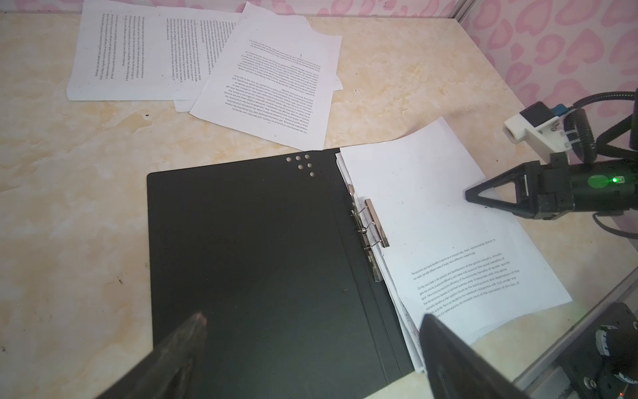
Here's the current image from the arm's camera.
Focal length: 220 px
[request] what's the forward distance to the metal spine clip from the fingertips along the approach axis
Roughly is fine. Reply in plain English.
[reply] Looks like 21 cm.
[request] Does the metal spine clip lie on the left-hand or right-hand side of the gripper? Reply in plain English.
[reply] That's right.
